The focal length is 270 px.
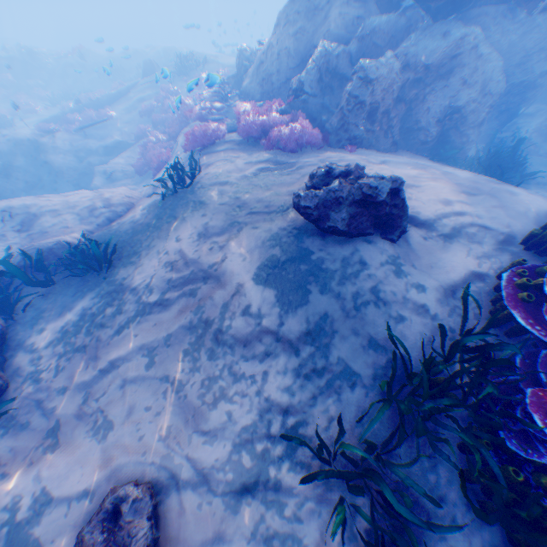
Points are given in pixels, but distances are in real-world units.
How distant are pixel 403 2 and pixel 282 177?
8.13 metres

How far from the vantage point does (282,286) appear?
469 cm

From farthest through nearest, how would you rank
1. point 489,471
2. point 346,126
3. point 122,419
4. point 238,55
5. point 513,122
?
point 238,55 > point 513,122 > point 346,126 > point 122,419 > point 489,471

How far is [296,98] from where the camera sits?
9883mm

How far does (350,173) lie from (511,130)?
41.6ft

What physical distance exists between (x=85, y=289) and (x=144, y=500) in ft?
15.3

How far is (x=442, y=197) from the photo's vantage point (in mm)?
5996

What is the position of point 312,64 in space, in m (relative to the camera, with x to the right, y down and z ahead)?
(1.31, -7.06, 9.24)

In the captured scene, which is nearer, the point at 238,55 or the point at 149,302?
the point at 149,302

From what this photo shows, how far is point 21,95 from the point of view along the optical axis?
79.4 ft

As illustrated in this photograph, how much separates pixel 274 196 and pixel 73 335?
16.6 ft

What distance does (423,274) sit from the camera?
4.75 meters

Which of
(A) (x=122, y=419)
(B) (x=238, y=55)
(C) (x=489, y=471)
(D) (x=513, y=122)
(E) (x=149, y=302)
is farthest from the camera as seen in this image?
(B) (x=238, y=55)

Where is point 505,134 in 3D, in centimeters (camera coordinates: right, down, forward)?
(1038, -621, 1223)

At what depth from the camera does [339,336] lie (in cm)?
429

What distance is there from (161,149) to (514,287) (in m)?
14.7

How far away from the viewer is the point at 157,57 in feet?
93.7

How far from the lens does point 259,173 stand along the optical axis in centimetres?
723

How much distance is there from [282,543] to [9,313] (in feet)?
23.0

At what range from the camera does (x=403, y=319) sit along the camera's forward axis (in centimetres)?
442

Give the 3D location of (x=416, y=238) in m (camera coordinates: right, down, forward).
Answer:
(2.68, -0.66, 5.12)

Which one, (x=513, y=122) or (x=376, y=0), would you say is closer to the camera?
(x=376, y=0)

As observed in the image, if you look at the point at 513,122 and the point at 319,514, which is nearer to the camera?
the point at 319,514
